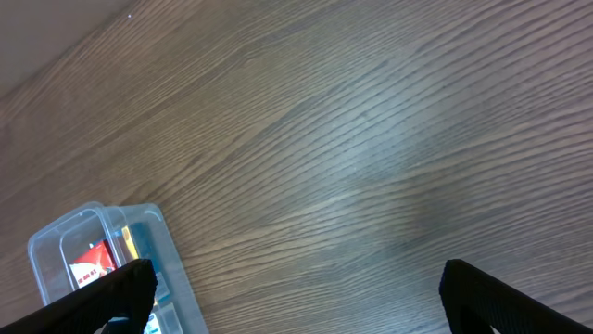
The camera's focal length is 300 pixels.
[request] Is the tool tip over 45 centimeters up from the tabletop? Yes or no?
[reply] No
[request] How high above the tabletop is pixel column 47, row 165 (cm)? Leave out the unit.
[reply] 0.0
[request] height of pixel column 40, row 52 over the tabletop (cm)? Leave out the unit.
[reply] 2.1
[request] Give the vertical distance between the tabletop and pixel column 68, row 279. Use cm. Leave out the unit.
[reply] 7.4
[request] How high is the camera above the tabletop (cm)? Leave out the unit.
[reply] 35.4
